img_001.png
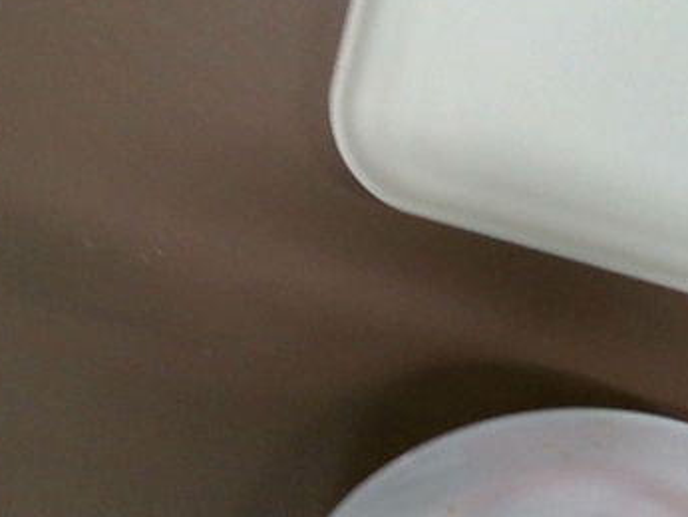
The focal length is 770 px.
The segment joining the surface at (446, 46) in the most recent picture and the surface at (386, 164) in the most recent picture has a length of 43 mm.
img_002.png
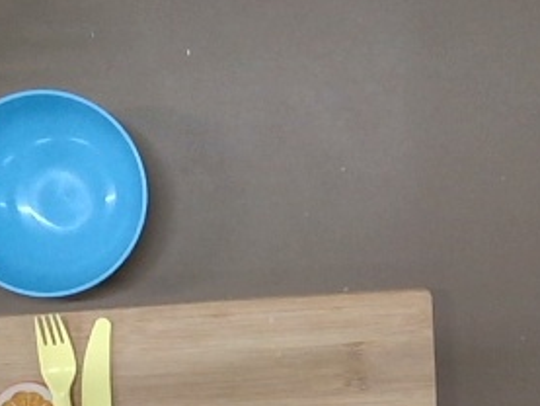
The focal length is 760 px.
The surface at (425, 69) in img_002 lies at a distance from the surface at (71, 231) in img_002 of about 277 mm.
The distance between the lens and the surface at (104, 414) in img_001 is 315 mm.
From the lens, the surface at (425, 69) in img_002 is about 554 mm away.
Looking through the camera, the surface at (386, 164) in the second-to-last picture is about 265 mm away.
